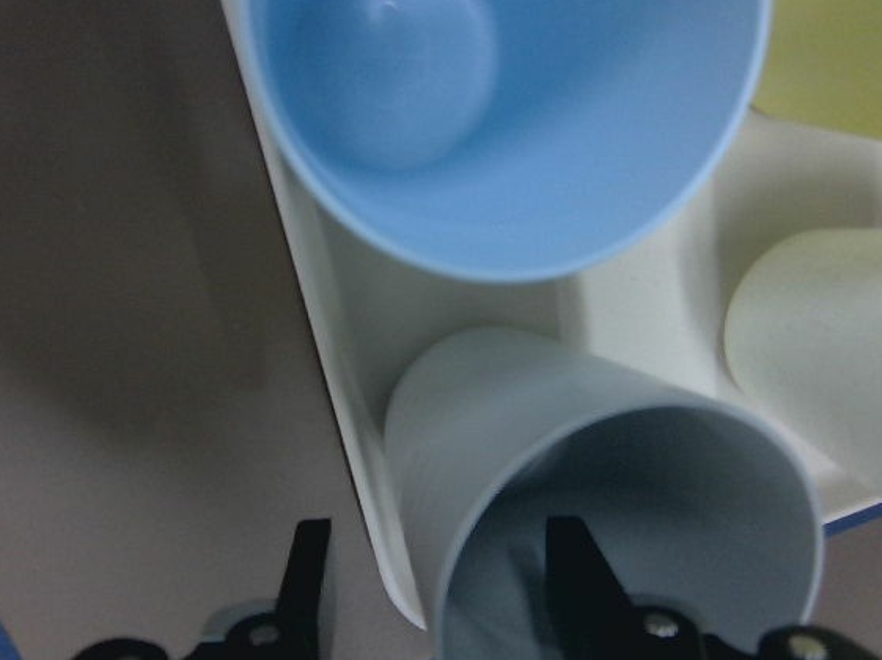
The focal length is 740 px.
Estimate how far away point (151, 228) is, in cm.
18.5
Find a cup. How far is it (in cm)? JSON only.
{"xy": [536, 421], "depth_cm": 14.0}
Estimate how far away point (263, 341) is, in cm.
19.8
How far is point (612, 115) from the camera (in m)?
0.140
